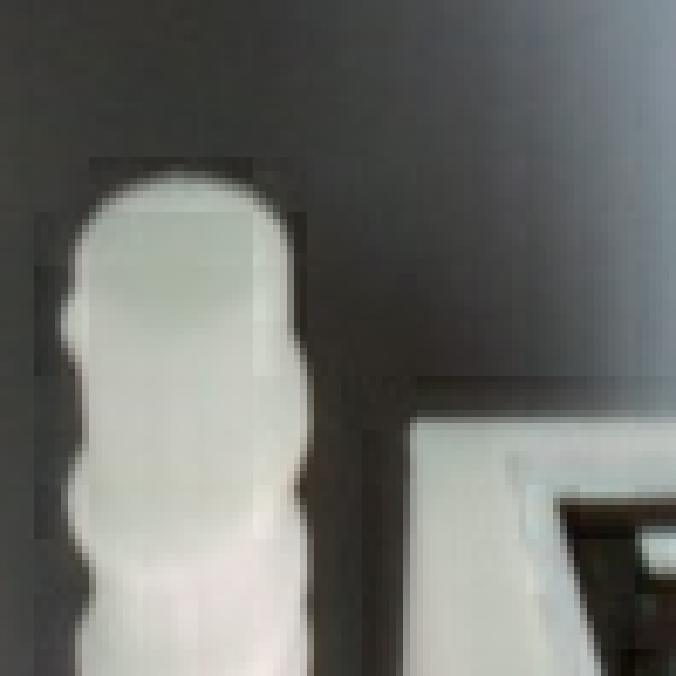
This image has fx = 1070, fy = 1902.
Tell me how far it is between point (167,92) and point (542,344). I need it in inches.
1.9
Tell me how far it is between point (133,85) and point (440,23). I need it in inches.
1.4
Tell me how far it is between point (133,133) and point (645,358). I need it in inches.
2.4
